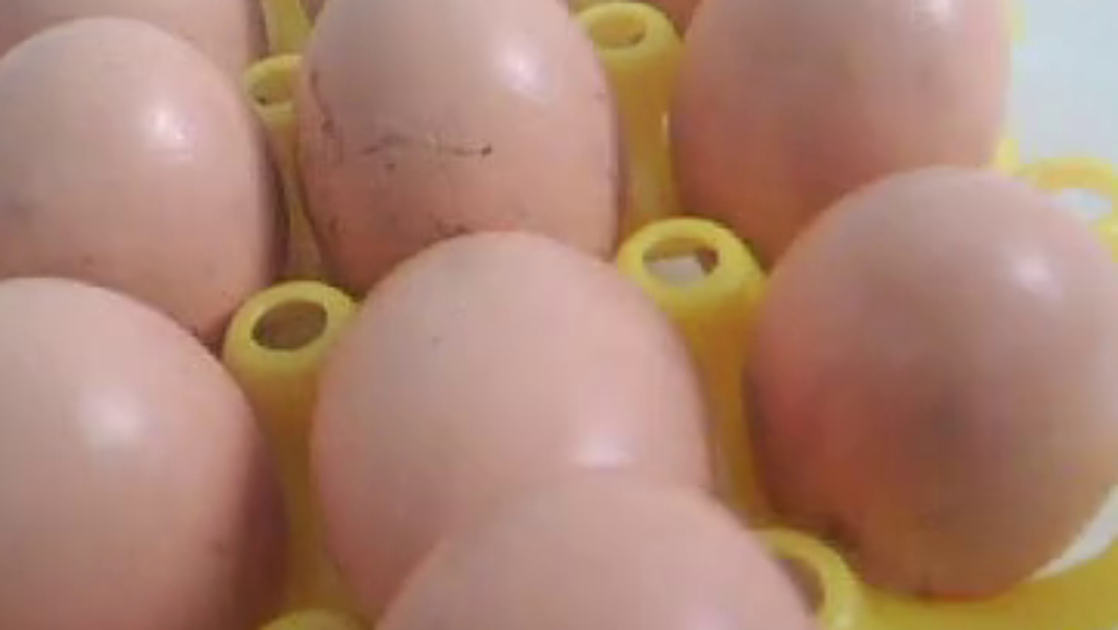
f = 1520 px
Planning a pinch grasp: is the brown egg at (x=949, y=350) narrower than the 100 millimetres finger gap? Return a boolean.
True

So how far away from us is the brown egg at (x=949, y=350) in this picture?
15.0 centimetres

